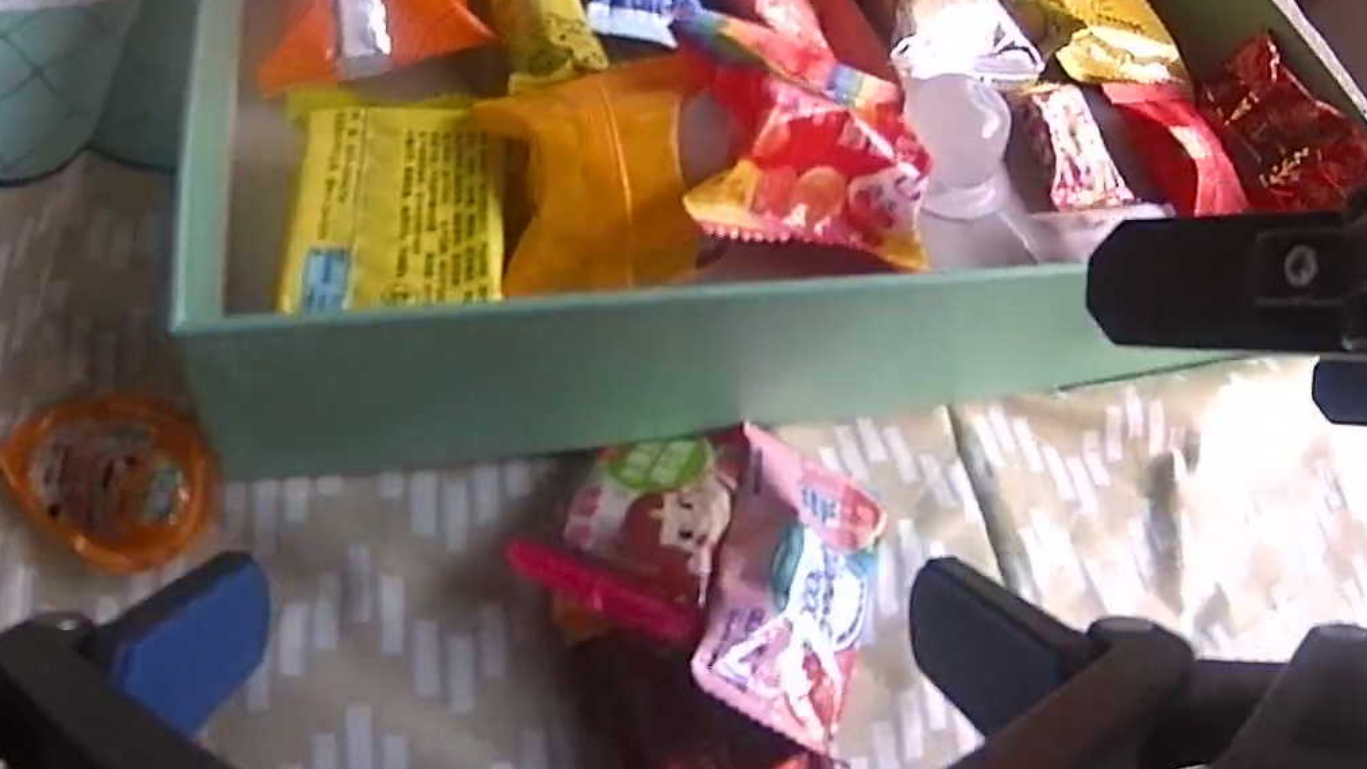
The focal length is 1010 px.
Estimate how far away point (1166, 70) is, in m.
0.33
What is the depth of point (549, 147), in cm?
23.6
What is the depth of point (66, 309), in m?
0.22
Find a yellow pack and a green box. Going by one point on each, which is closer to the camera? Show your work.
Yellow pack: pixel (398, 186), depth: about 23.6 cm
Green box: pixel (586, 370), depth: about 19.7 cm
Depths: 19.7 < 23.6
Closer: green box
